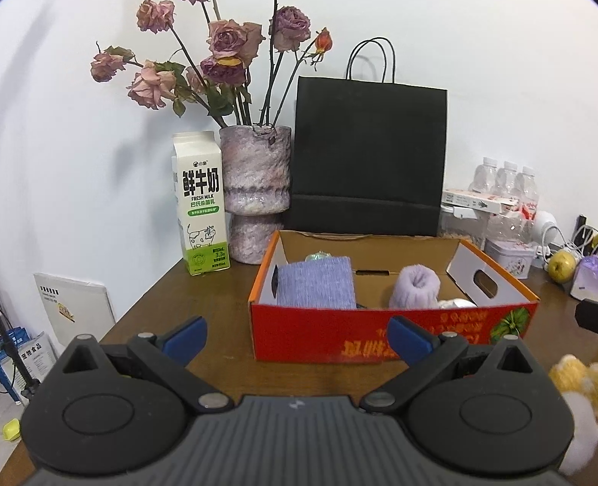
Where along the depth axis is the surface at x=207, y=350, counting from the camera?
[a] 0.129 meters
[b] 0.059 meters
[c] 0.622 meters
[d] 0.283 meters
d
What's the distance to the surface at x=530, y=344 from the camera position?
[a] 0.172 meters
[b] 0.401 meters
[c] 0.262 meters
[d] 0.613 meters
c
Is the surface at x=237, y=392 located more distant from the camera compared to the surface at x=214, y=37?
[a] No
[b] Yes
a
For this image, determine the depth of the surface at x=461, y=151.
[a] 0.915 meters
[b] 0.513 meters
b
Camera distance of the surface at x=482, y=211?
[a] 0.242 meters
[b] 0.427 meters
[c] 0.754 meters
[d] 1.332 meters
b
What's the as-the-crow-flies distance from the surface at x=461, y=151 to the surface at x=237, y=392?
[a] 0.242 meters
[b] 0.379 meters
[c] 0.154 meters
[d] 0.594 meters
d
